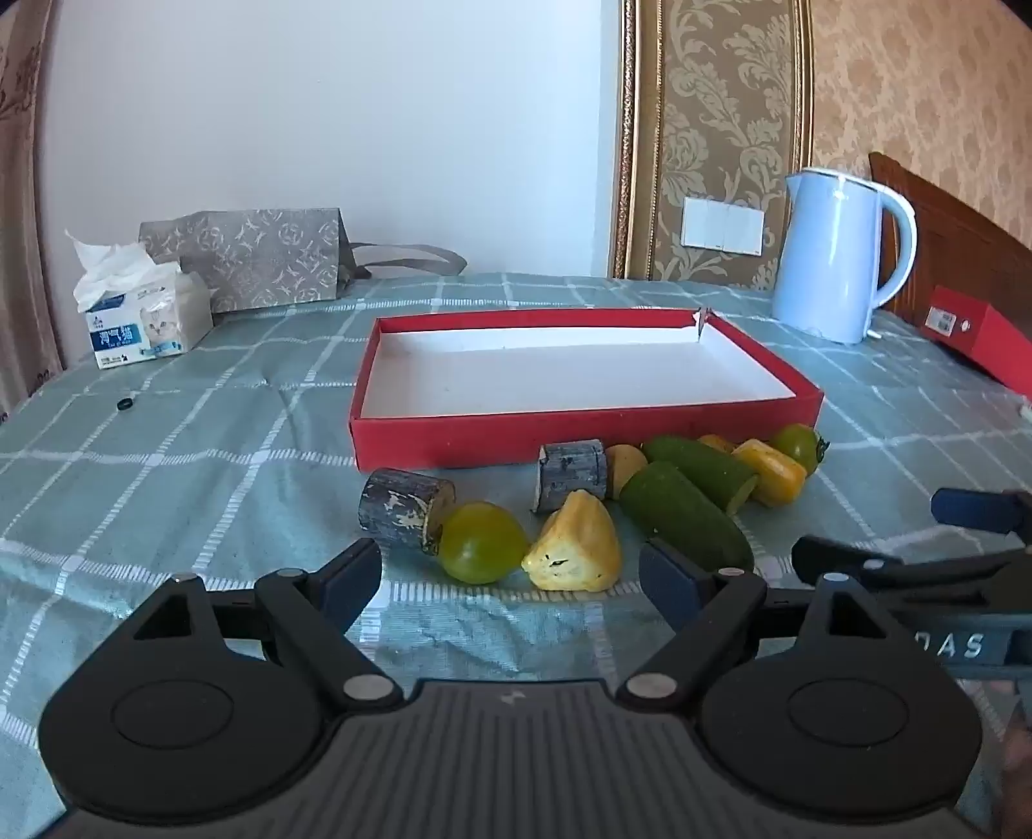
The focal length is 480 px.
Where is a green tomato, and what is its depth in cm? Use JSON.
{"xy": [485, 543], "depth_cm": 18.6}
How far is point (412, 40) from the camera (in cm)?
62.9
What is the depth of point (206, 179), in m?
0.691
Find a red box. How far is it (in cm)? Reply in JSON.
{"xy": [503, 417], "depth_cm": 25.1}
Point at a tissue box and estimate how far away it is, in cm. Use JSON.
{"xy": [159, 319], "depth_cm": 39.4}
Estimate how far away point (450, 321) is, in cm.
41.7
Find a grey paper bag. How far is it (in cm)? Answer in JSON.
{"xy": [256, 257], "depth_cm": 51.2}
